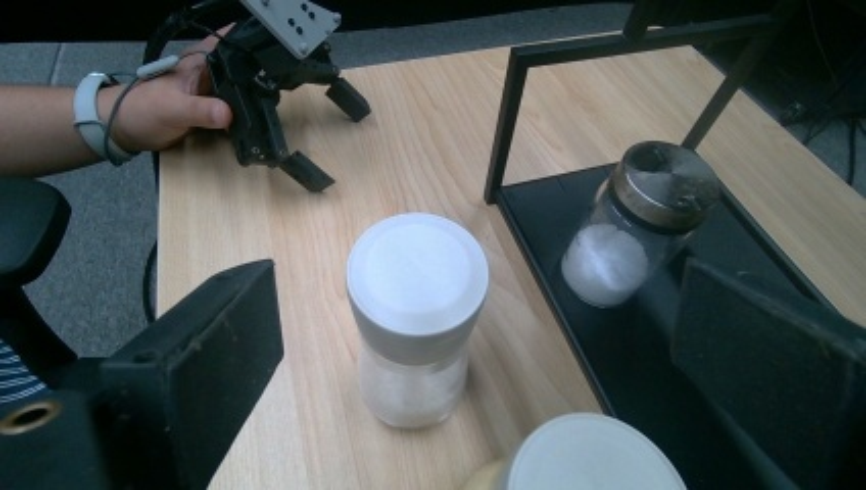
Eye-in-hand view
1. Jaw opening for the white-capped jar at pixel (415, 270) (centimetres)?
Something like 4.5 centimetres.
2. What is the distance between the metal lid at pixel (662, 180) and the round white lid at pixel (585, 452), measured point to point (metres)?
Around 0.158 metres, point to point.
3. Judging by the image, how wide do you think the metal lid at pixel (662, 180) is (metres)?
About 0.051 metres across.
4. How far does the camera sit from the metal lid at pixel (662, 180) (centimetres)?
Close to 23.4 centimetres.
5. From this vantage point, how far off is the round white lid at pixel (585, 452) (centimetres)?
13.6 centimetres or so.
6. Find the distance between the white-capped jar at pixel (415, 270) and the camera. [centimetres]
17.1 centimetres, roughly.
